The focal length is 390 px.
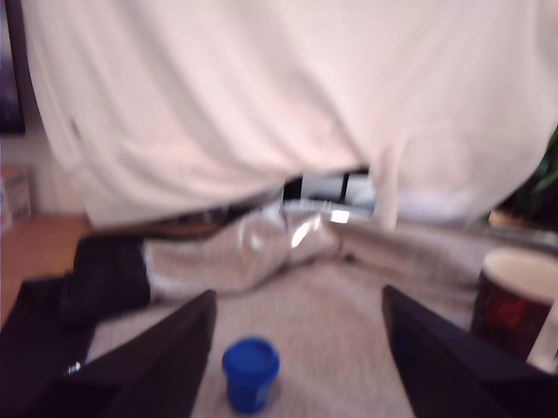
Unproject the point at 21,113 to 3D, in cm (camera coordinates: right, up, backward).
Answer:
(-29.8, 10.9, -45.3)

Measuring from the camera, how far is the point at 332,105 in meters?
0.401

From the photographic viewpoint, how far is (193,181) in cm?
42.0

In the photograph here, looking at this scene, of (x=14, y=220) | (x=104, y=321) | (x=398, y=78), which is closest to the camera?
(x=104, y=321)

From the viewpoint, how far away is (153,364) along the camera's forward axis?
8.8cm

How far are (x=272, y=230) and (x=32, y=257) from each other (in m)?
0.267

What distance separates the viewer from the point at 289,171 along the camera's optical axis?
16.31 inches

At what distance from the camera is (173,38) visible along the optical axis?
1.206 feet

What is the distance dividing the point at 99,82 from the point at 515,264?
422 mm

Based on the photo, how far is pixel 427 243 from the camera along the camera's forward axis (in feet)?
1.427

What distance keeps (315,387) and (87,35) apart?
36.2 centimetres

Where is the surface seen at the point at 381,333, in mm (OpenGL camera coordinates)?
(88, -111, -349)

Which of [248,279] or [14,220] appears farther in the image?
[14,220]

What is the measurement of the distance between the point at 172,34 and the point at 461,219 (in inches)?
15.40

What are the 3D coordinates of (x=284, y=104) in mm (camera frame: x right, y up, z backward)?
(3, 106, -400)

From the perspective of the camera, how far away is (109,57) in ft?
1.228

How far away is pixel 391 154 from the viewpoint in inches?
16.64

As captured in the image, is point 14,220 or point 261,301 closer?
point 261,301

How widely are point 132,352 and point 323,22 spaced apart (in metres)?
0.365

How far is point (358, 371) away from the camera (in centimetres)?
30.6

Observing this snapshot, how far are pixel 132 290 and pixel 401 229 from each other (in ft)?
0.951

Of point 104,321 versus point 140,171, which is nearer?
point 104,321

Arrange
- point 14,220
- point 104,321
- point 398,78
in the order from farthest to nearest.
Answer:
point 14,220 > point 398,78 > point 104,321
